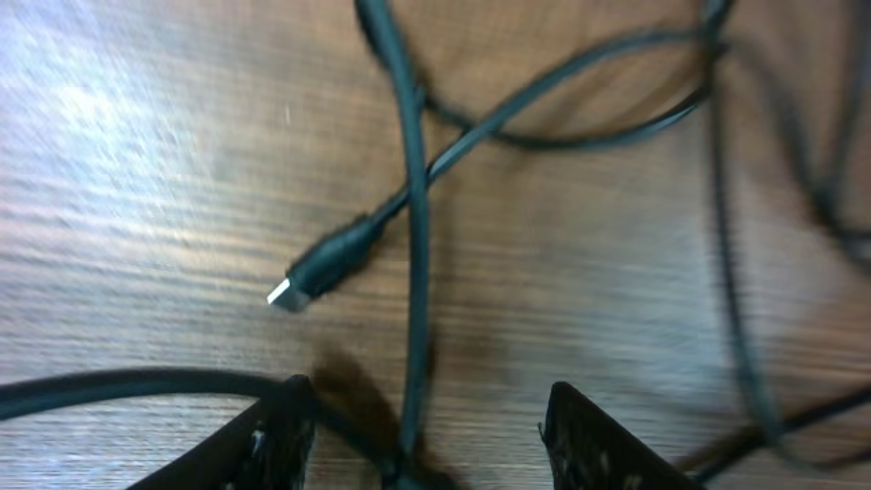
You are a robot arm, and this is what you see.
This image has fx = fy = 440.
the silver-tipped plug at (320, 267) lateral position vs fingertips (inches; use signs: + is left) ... 1.0
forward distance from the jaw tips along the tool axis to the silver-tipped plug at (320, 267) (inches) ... 0.6
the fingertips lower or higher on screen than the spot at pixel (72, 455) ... higher
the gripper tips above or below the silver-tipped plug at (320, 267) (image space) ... below
